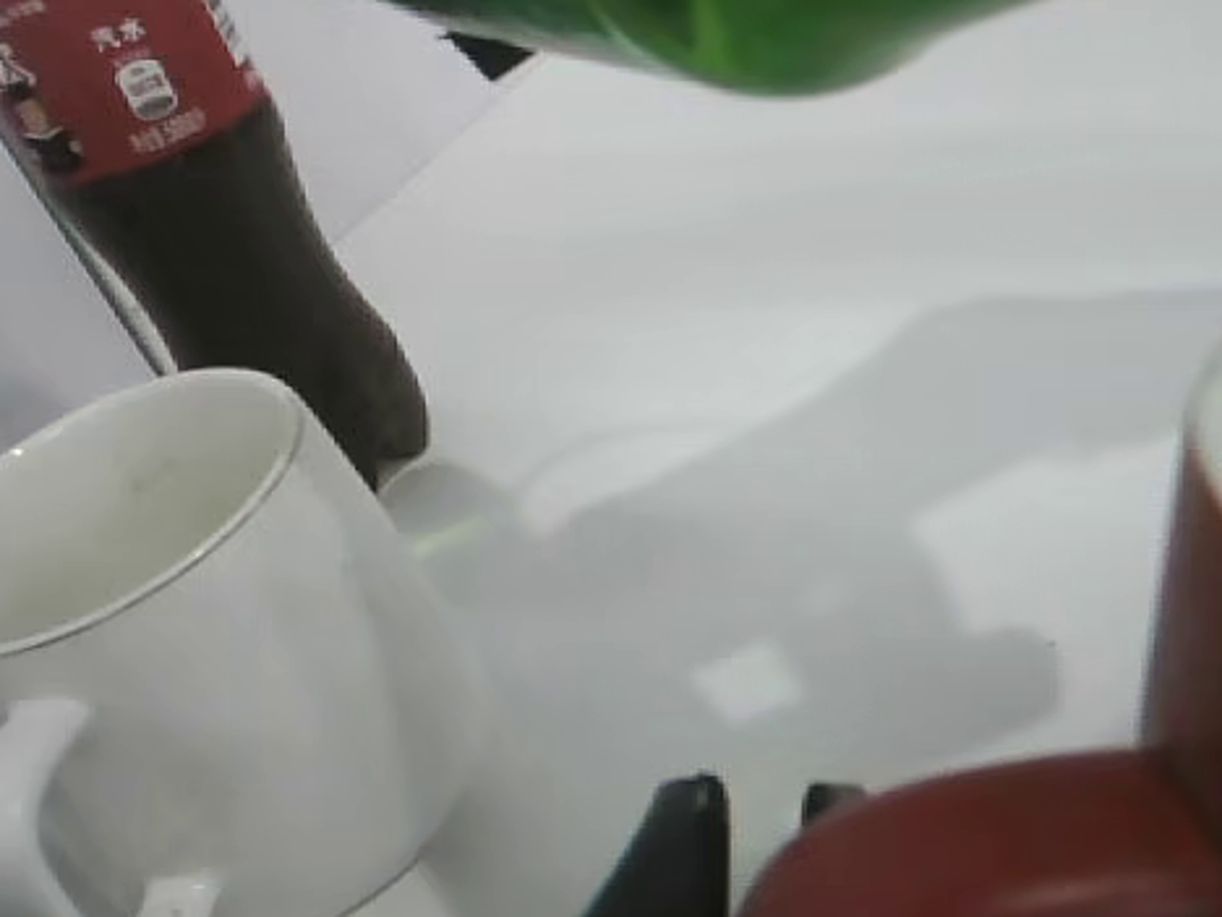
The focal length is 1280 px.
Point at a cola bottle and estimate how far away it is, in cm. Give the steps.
Location: (171, 184)
Opposite edges: (81, 254), (283, 120)
Size in pixels = sqrt((283 - 81)^2 + (254 - 120)^2) = 242 px
Real size ≈ 6.5 cm
Depth = focal length * real size / size in pixels = 1280 * 6.5 / 242 = 34.4 cm
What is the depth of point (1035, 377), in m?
0.347
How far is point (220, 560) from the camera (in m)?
0.229
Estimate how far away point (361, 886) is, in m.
0.265
